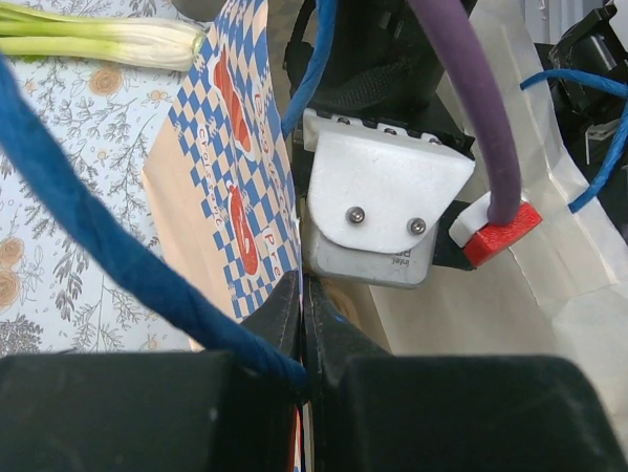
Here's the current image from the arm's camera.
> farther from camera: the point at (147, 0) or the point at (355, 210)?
The point at (147, 0)
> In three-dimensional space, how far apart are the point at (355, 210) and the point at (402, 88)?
About 7.6 centimeters
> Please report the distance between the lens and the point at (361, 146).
About 12.5 centimeters
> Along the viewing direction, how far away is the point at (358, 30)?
About 16.3 centimeters
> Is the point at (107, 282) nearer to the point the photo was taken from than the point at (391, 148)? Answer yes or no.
No
